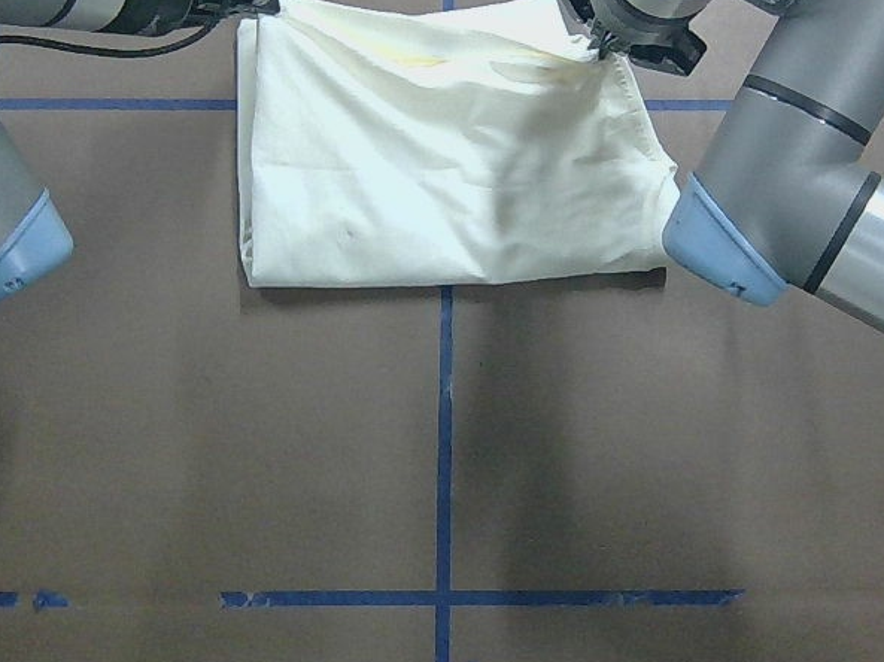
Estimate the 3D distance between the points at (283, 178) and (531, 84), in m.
0.214
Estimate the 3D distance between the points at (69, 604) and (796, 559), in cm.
53.0
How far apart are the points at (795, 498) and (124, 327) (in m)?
0.536
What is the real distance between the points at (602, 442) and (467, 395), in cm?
11.0
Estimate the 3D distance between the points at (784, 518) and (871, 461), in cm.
8.0
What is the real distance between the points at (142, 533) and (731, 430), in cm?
44.9
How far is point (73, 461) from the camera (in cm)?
79.0
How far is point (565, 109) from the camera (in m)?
0.869
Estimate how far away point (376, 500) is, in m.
0.783
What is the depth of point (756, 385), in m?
0.818
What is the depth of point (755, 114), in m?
0.561
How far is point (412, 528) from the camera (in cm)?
77.0
